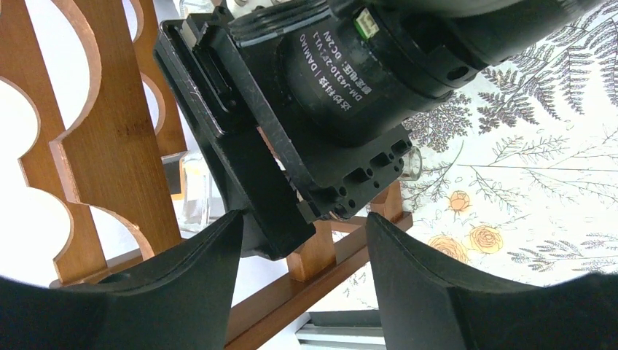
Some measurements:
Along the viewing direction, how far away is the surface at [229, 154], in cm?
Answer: 12.5
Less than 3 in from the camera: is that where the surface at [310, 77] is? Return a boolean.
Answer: false
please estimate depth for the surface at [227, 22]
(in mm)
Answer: 113
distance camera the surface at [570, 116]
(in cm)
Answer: 21.6
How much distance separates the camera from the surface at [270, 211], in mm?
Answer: 128
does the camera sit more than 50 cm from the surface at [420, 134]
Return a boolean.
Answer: false
